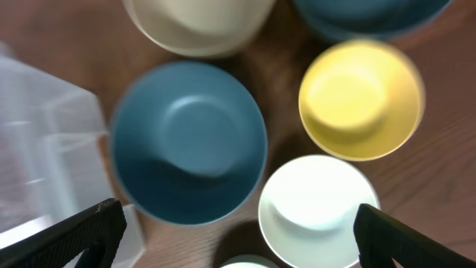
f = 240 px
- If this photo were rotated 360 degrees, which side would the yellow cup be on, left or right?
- right
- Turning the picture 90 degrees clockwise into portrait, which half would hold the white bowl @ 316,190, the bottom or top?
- bottom
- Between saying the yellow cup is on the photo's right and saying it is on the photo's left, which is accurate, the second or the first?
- the first
